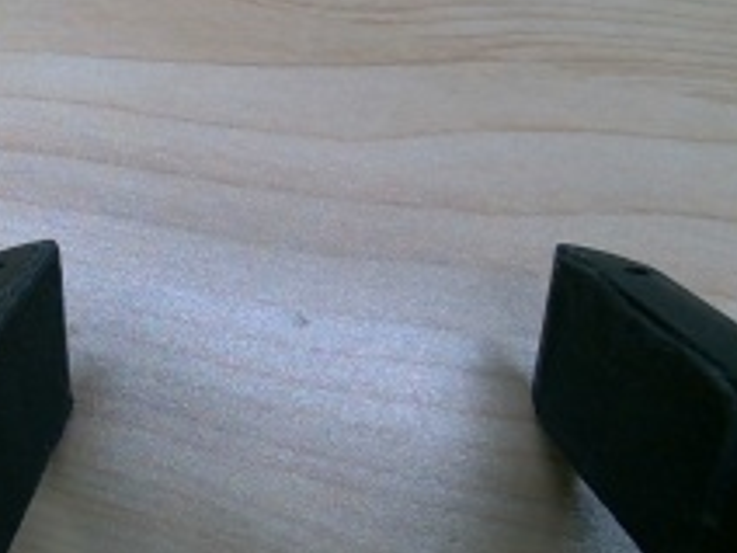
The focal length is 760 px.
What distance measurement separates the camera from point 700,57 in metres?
0.147

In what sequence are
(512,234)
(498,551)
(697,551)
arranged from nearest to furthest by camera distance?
(697,551)
(498,551)
(512,234)

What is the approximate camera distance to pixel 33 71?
12.5 cm

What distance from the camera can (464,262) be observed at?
119mm

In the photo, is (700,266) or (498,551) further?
(700,266)

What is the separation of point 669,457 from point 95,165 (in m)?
0.090

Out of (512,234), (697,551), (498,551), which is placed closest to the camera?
(697,551)

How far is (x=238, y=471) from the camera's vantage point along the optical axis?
0.324 ft

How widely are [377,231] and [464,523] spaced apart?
4.4cm

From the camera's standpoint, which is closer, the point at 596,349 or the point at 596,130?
the point at 596,349

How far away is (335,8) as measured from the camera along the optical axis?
5.56 inches

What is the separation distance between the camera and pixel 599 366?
8.4 cm

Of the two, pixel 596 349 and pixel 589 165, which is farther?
pixel 589 165

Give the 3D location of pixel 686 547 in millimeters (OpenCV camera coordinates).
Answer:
(27, 24, 72)

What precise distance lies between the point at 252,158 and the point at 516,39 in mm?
55

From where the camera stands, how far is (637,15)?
150 mm

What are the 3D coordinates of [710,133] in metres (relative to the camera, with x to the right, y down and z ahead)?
(0.057, -0.024, 0.139)

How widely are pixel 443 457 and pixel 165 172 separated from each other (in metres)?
0.061

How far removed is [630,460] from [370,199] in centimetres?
5.8

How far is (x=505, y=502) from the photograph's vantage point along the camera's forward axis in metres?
0.103

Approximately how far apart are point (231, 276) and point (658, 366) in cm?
6.0

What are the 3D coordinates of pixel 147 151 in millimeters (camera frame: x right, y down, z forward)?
(-36, -21, 120)

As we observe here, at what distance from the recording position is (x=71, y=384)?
0.327 ft
